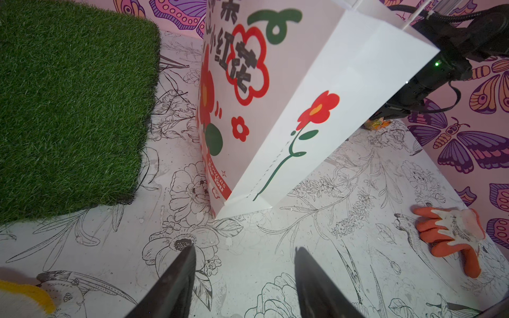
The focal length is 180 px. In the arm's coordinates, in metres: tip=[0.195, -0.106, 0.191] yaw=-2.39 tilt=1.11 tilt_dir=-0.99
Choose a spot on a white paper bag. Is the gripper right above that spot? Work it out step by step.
White paper bag: at (305, 65)
Spot straight below the gripper: (201, 277)
Offset right in the picture: about 0.014 m
Offset up in the picture: about 0.079 m
Picture right, in the arm's axes = (cos(yaw), sin(yaw)) = (cos(-2.39), sin(-2.39)) = (-0.731, -0.683)
Picture up, in the arm's axes = (-sin(yaw), cos(yaw)) = (0.683, -0.731)
Move = offset right * picture right + offset up * picture up = 0.014 * (-0.731, -0.683) + 0.079 * (0.683, -0.731) = (0.044, -0.067) m
Goal = tip + move = (0.195, -0.106) + (0.044, -0.067) = (0.239, -0.173) m
Length of the move = sqrt(0.044^2 + (-0.067)^2) = 0.080 m
Lined up (within 0.02 m)? 0.080 >= 0.02, so no
